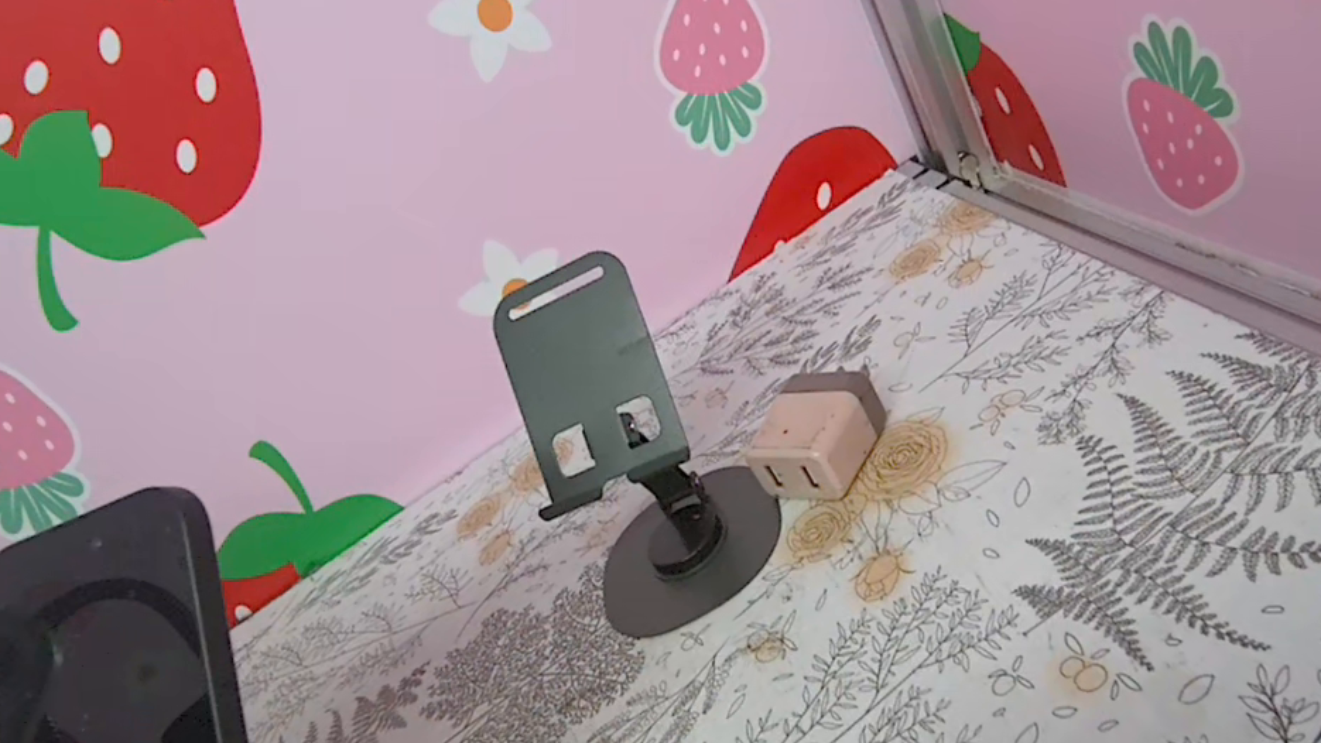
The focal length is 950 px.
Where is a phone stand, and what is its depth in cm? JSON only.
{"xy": [578, 349], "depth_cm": 35.7}
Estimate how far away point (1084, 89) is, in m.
0.470
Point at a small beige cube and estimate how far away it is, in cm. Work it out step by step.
Position in the image: (822, 420)
Endpoints: (783, 497), (851, 374)
Apparent size = √((851 − 783)² + (497 − 374)²) = 141 px
True size ≈ 5.3 cm
Depth = focal length × true size ÷ apparent size = 950 × 5.3 ÷ 141 = 35.7 cm
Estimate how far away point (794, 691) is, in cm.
31.0
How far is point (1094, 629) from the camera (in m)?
0.272
